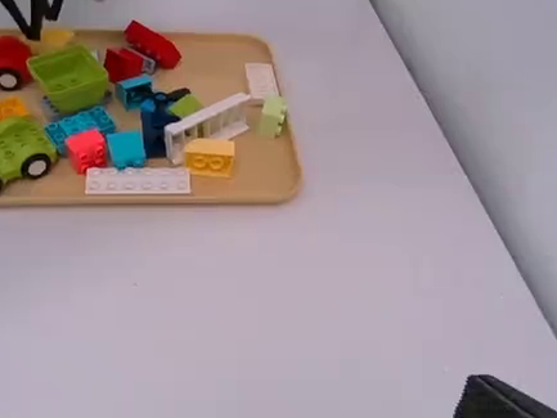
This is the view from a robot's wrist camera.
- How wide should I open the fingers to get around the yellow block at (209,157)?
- 0.048 metres
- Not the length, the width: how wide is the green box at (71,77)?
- 0.071 metres
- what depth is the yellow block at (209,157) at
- 0.481 metres
